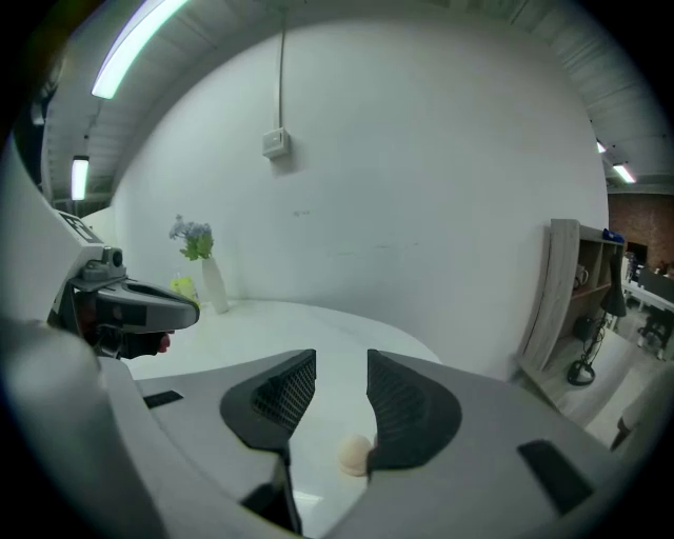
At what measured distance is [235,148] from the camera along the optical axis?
0.492m

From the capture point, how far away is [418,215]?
0.462m

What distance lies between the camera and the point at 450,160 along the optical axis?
39.6cm

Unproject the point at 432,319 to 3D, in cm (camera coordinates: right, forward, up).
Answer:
(33.0, 53.2, -17.3)

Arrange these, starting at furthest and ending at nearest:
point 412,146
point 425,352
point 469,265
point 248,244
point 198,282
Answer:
1. point 198,282
2. point 248,244
3. point 469,265
4. point 412,146
5. point 425,352

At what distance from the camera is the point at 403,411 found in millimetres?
62

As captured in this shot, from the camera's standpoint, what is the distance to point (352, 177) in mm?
466

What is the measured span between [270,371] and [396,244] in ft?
1.631

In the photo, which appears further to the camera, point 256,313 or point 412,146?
point 256,313

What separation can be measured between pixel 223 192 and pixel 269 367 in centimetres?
77.9

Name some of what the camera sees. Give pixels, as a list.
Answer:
- beige egg-shaped sponge (354, 455)

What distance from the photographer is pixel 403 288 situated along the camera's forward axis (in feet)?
1.723

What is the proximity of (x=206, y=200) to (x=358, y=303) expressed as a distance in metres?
0.821

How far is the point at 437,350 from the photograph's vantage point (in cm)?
55.7

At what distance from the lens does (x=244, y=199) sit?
1.776 feet

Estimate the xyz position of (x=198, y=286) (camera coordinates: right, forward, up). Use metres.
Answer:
(-0.801, 0.704, -0.079)

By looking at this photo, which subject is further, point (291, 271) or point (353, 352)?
point (291, 271)

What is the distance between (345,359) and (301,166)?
590 mm
